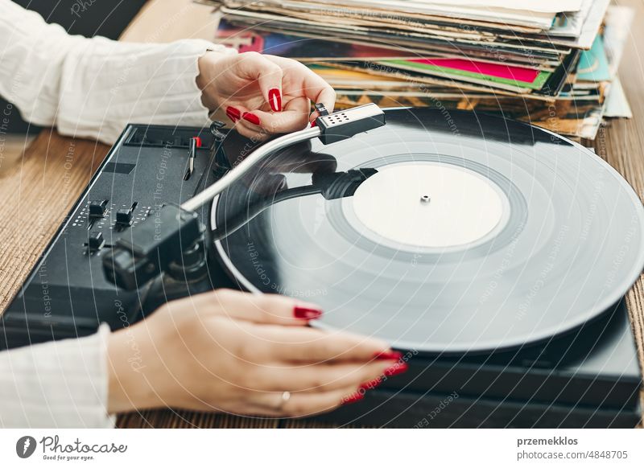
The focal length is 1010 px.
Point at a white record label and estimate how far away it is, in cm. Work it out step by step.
Pixel: (430, 204)
Edges: (352, 201), (507, 206)
Size in the image = sqrt((507 - 352)^2 + (206 - 201)^2) = 155 px
Real size ≈ 10.0 cm
Distance from the camera = focal length * real size / size in the image = 1010 * 10.0 / 155 = 65.2 cm
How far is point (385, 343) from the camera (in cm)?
54.2
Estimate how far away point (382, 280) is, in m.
0.585
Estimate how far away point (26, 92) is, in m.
0.803
